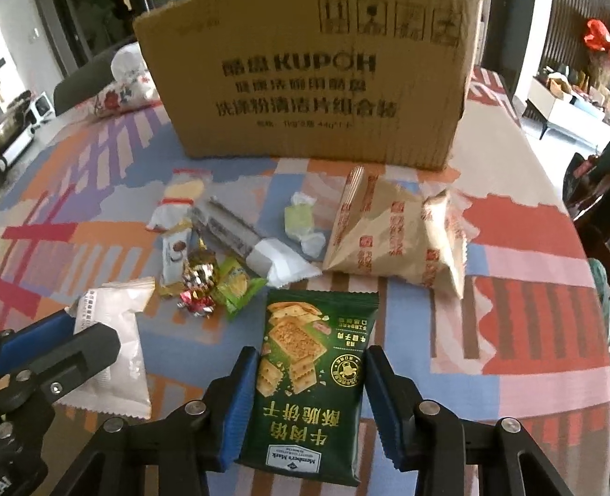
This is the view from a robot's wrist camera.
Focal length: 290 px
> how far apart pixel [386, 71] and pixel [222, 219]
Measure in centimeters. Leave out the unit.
13.9
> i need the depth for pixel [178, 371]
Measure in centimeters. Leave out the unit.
13.8
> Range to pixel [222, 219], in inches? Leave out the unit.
6.9
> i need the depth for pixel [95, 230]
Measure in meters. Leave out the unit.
0.217
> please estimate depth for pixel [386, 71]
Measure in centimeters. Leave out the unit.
14.9
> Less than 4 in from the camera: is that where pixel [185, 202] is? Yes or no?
no
